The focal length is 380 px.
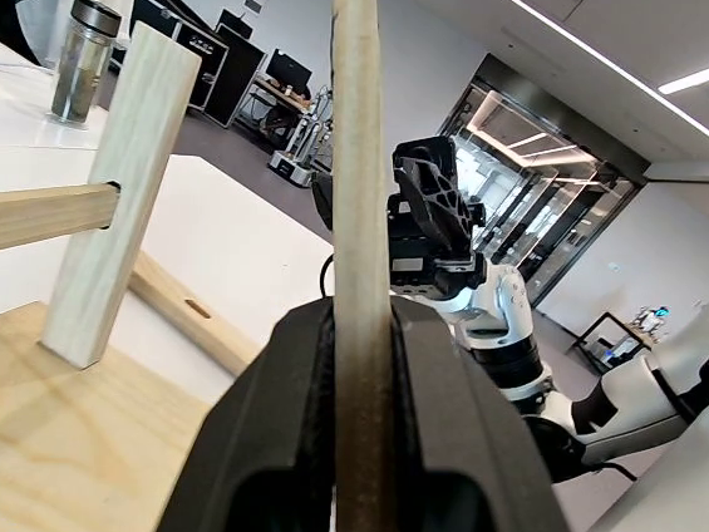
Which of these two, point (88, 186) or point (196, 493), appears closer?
point (196, 493)

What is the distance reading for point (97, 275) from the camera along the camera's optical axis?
248 mm

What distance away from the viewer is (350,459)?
71 mm

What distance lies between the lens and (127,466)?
0.714 ft

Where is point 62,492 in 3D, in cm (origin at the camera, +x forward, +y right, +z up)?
(19.0, -14.9, -11.6)

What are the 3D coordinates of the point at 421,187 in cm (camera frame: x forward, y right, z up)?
(22.0, 3.8, 4.5)

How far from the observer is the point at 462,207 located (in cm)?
22.8

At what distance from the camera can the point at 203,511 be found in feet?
0.140

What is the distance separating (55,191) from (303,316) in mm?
195

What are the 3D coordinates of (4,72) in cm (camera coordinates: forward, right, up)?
(68.1, -61.4, 34.0)

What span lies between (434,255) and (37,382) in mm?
254

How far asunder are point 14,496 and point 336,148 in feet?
0.753

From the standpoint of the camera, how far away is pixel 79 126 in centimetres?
65.9

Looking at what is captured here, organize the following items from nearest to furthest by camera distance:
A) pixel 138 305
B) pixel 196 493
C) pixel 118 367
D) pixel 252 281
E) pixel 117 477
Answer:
pixel 196 493, pixel 117 477, pixel 118 367, pixel 138 305, pixel 252 281

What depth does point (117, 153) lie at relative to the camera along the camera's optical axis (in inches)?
9.43

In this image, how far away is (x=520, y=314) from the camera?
1.090ft

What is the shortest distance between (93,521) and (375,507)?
196 millimetres

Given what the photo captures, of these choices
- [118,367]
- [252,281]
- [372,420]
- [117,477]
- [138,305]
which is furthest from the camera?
[252,281]

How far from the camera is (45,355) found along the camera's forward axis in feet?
0.817

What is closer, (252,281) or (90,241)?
(90,241)

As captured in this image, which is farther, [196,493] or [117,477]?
[117,477]

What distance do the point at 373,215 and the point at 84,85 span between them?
765 mm

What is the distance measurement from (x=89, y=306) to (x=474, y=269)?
0.261m
